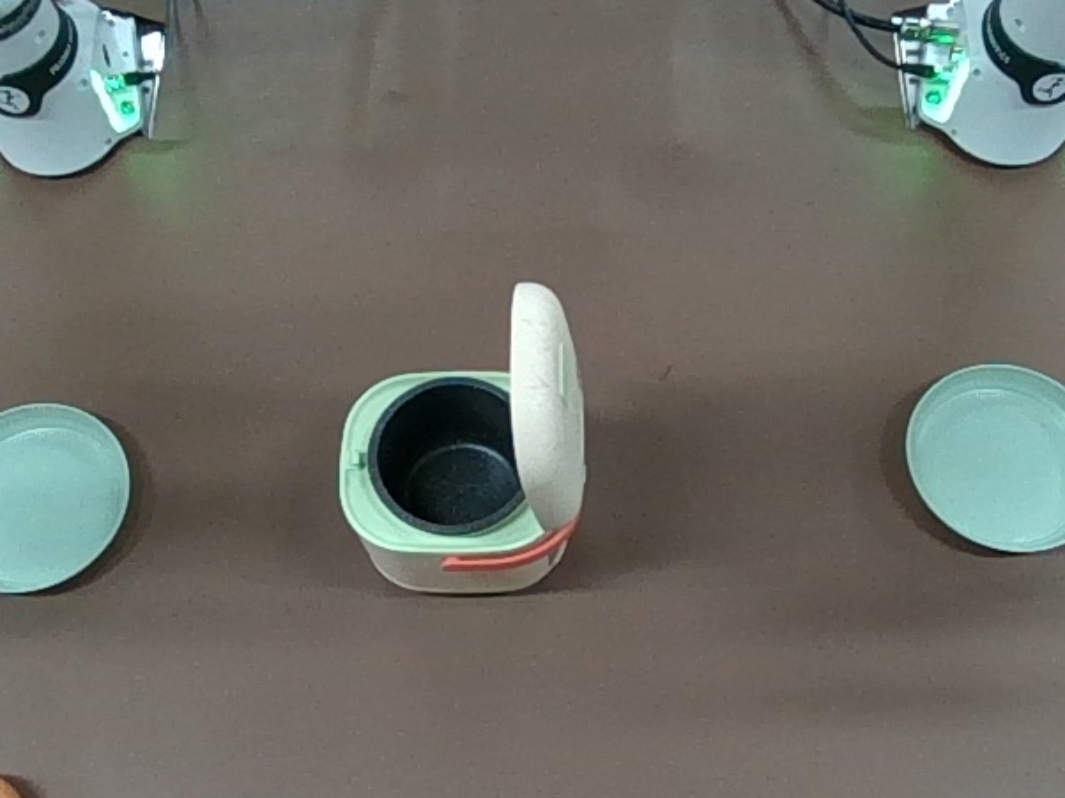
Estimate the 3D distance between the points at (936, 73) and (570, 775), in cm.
86.3
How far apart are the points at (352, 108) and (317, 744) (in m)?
0.718
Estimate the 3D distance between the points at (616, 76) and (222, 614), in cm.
73.8
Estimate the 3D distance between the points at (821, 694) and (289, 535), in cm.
52.8
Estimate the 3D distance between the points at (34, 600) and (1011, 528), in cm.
94.0
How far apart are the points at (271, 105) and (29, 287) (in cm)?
33.8
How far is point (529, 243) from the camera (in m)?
1.244
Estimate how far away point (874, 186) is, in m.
1.272
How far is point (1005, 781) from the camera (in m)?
1.042
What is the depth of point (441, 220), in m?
1.248
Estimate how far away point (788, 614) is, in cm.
110.1
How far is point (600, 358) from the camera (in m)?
1.207
